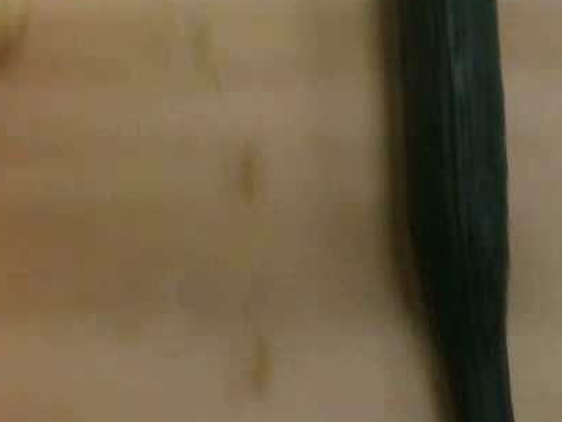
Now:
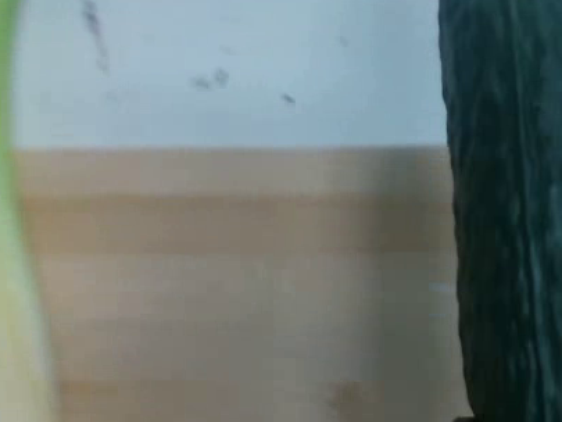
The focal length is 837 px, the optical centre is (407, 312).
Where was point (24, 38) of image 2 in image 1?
out of view
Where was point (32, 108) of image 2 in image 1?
out of view
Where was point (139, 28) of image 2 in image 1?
out of view
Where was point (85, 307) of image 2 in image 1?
out of view
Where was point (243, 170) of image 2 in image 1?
out of view
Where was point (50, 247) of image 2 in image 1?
out of view
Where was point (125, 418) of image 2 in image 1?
out of view
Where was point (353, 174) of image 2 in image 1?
out of view
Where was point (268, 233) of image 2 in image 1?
out of view
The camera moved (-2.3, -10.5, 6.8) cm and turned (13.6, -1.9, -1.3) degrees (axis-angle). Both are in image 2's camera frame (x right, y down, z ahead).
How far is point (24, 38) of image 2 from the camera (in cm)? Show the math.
Match in image 1: out of view, so can't triangulate
Depth by eye ≈ 34.7 cm
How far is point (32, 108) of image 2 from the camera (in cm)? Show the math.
Match in image 1: out of view, so can't triangulate
Depth by eye ≈ 33.6 cm
